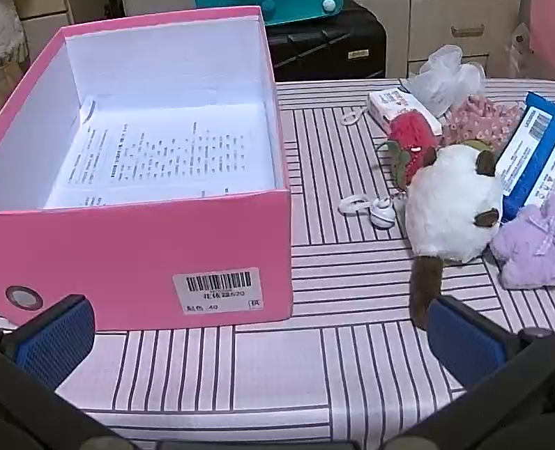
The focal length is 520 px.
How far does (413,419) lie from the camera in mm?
283

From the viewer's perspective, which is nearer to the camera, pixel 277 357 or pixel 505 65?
pixel 277 357

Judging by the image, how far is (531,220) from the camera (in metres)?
0.340

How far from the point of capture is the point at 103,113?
53.1cm

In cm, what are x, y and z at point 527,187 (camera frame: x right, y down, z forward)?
(20.3, -2.7, 38.8)

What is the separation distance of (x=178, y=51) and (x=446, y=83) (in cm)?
27.1

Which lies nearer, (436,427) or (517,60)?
(436,427)

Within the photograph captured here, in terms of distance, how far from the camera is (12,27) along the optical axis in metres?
1.138

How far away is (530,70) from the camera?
1219 mm

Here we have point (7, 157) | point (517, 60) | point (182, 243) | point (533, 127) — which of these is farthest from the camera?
point (517, 60)

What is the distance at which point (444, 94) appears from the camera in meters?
0.494

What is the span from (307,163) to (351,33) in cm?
66.0

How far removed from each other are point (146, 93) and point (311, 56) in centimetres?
58.2

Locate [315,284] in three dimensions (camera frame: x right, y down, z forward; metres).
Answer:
(0.026, 0.041, 0.361)

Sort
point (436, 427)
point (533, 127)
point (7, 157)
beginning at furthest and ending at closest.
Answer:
point (533, 127) > point (7, 157) > point (436, 427)

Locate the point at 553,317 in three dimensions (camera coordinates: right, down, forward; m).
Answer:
(0.192, 0.068, 0.324)

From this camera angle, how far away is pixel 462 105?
45.8cm

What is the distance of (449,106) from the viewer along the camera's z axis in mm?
502

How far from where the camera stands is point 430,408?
28.1cm

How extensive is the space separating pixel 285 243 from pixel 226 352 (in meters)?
0.087

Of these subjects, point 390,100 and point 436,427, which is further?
point 390,100

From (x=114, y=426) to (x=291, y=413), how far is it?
10.4 centimetres

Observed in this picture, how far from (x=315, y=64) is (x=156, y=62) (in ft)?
1.970
